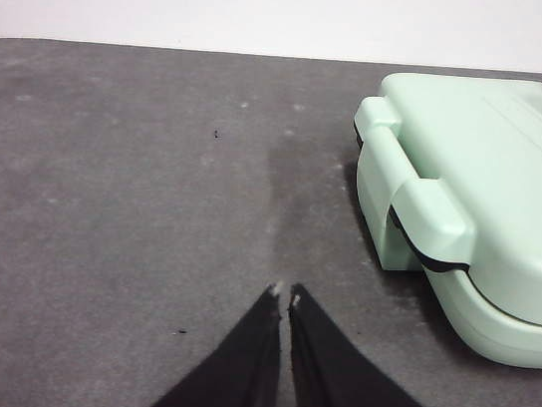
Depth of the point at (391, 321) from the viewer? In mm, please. Close to 271 mm.
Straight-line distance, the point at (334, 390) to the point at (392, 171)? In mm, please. Best guess: 222 mm.
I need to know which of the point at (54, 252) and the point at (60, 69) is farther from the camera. It's the point at (60, 69).
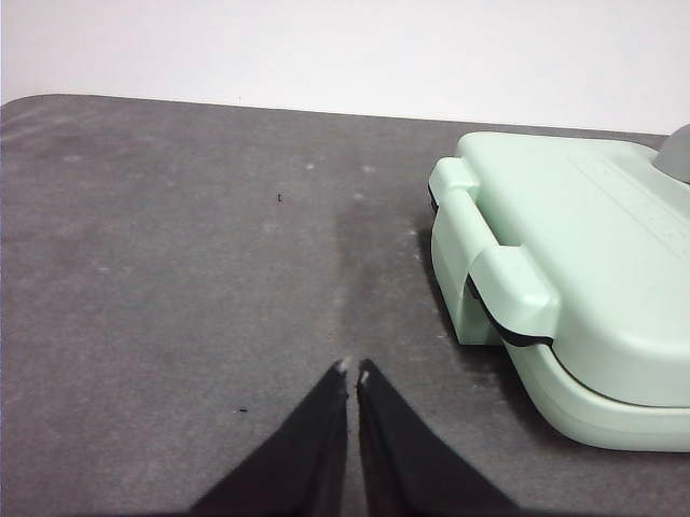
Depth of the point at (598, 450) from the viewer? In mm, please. Close to 251 mm.
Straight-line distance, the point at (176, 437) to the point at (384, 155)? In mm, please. Best guess: 408 mm.
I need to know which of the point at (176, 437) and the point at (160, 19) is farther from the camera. It's the point at (160, 19).
